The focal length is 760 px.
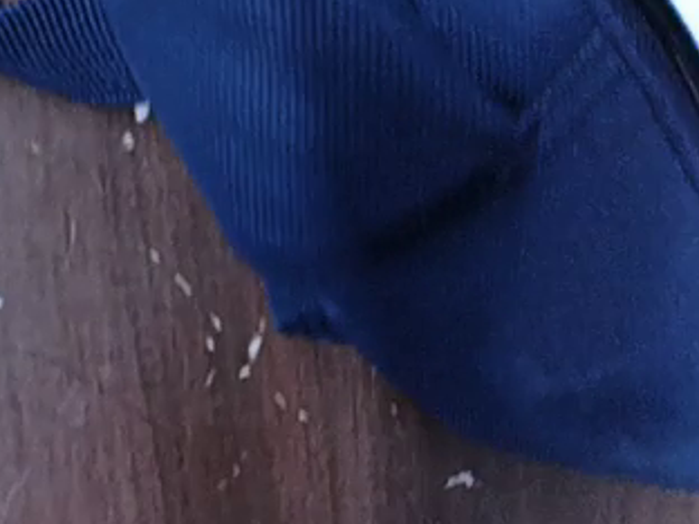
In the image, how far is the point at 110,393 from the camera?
0.13 m

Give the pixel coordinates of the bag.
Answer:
(440, 126)

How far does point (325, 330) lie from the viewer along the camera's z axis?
0.14 metres

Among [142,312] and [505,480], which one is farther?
[505,480]

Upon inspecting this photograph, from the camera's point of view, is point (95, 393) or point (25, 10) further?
point (95, 393)

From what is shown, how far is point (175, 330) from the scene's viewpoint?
138 mm

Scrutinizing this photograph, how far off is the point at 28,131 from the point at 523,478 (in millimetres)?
128

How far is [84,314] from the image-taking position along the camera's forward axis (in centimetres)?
13.2

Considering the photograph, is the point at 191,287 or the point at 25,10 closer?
the point at 25,10

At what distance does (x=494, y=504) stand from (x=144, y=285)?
0.09m

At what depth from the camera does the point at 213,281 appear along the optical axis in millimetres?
140

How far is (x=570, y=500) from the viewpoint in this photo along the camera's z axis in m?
0.17

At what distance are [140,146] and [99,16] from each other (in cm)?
2.7

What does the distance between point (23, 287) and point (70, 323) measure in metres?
0.01

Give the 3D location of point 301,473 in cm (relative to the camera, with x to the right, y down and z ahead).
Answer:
(-0.9, 4.2, 14.8)

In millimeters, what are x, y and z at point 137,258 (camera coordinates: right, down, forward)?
(-39, -1, 135)

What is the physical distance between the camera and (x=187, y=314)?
0.14 meters

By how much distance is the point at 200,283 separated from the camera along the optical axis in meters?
0.14
